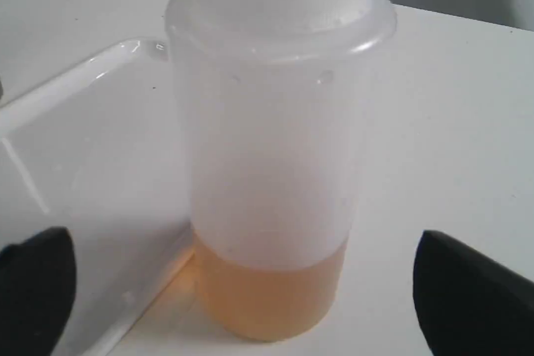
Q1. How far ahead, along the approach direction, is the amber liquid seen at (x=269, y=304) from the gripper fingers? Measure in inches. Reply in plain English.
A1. The amber liquid seen at (x=269, y=304) lies ahead of the gripper tips, along the gripper axis, by 2.1 in.

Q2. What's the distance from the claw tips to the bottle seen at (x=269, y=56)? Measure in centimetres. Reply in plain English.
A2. The gap from the gripper tips to the bottle seen at (x=269, y=56) is around 5.6 cm.

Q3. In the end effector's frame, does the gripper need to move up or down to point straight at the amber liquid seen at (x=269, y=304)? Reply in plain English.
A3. For pointing at the amber liquid seen at (x=269, y=304), the required vertical shift in the gripper frame is down.

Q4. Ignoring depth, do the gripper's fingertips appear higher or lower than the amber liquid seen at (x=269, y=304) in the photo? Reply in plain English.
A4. In the photo, the gripper's fingertips appear higher than the amber liquid seen at (x=269, y=304).

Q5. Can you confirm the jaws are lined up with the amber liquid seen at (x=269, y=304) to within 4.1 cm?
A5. no

